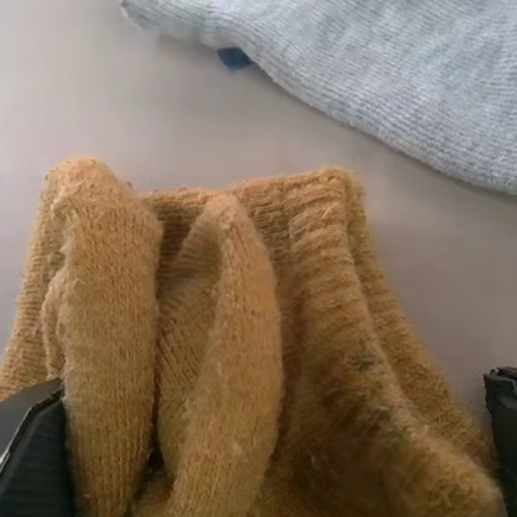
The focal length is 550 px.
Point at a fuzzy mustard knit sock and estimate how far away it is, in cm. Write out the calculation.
Pixel: (287, 492)
Edge pixels: (67, 410), (476, 426)
Span in the image = √((476 − 67)² + (426 − 410)²) = 409 px
Actual span ≈ 6.8 cm
Depth = focal length × actual span ÷ span in the image = 550 × 6.8 ÷ 409 = 9.1 cm
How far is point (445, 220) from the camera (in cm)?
11.6
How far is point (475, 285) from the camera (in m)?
0.11
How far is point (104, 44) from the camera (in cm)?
17.4
